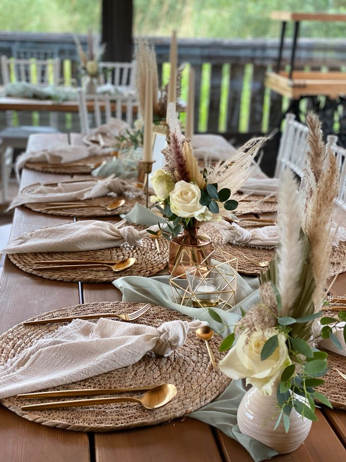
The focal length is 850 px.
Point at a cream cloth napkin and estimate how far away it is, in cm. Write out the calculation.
Position in the image: (77, 191)
Endpoints: (12, 201), (142, 189)
Apparent size = sqrt((142 - 12)**2 + (201 - 189)**2) = 131 px
Physical size ~ 32.7 cm
Distance from the camera = focal length * physical size / apparent size = 850 * 32.7 / 131 = 212.2 cm
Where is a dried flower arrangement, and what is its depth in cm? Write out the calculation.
Position in the image: (291, 292)
Endpoints: (277, 424), (317, 119)
Apparent size = sqrt((317 - 277)**2 + (424 - 119)**2) = 308 px
Physical size ~ 39.4 cm
Distance from the camera = focal length * physical size / apparent size = 850 * 39.4 / 308 = 108.7 cm
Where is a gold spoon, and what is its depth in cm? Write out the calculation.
Position in the image: (145, 401)
Endpoints: (21, 408), (175, 393)
Apparent size = sqrt((175 - 21)**2 + (408 - 393)**2) = 155 px
Physical size ~ 22.7 cm
Distance from the camera = focal length * physical size / apparent size = 850 * 22.7 / 155 = 124.5 cm
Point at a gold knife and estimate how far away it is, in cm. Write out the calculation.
Position in the image: (83, 391)
Endpoints: (17, 396), (155, 386)
Apparent size = sqrt((155 - 17)**2 + (396 - 386)**2) = 138 px
Physical size ~ 20.3 cm
Distance from the camera = focal length * physical size / apparent size = 850 * 20.3 / 138 = 125.0 cm
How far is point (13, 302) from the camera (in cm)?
149.5
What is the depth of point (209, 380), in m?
1.284
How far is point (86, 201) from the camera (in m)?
2.105
